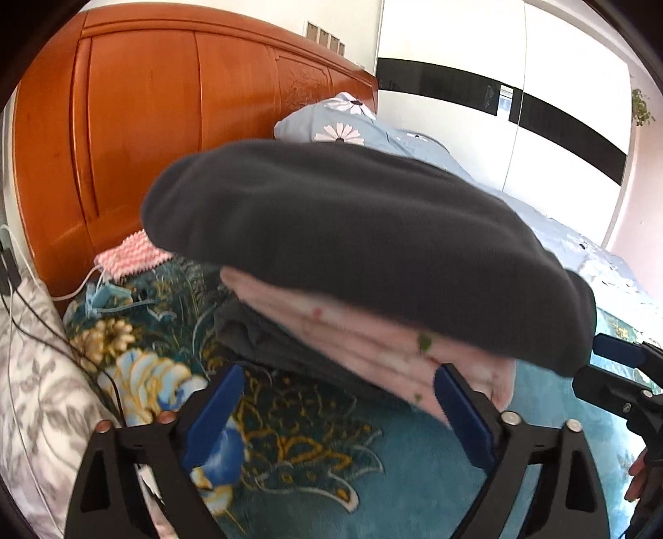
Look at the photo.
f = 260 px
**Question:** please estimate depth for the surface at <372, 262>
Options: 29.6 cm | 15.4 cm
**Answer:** 15.4 cm

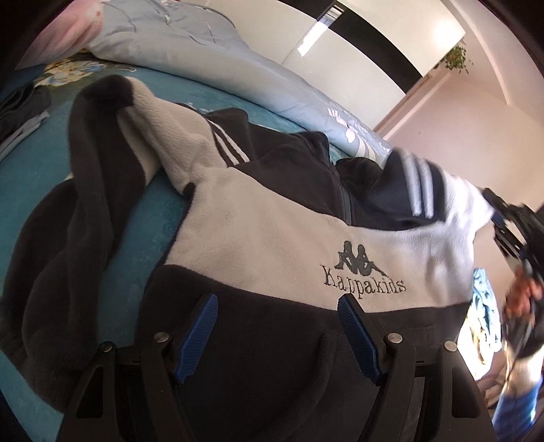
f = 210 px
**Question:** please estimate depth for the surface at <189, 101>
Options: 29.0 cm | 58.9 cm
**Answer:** 29.0 cm

